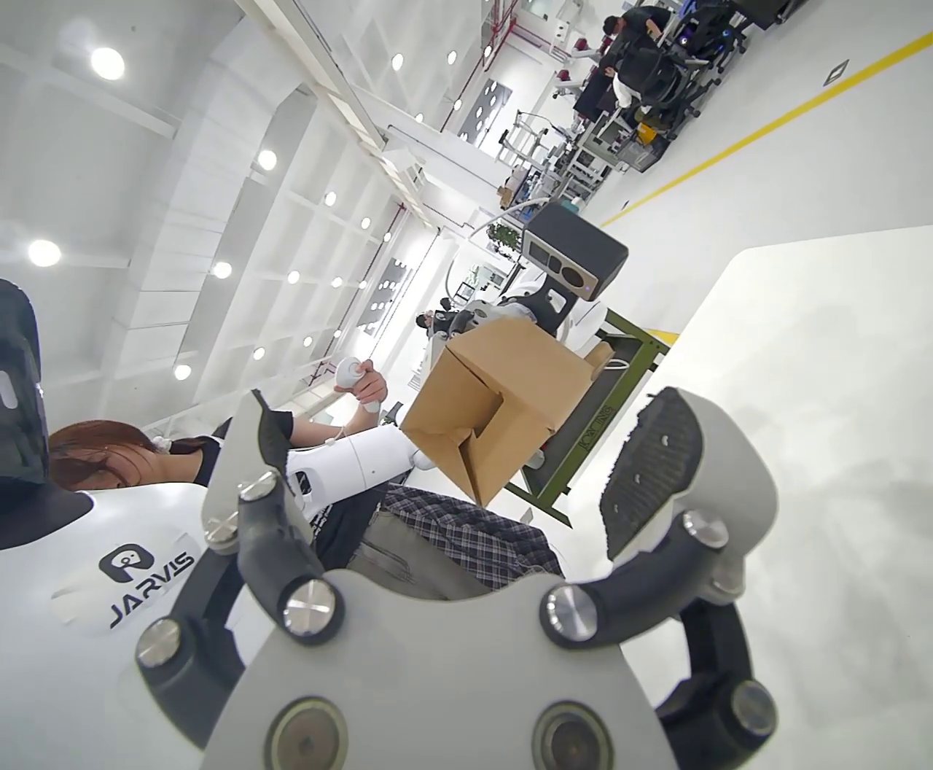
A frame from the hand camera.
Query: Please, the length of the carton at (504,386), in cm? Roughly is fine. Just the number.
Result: 12
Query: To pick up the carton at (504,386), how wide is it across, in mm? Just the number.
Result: 76
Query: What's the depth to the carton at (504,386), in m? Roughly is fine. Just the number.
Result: 0.19
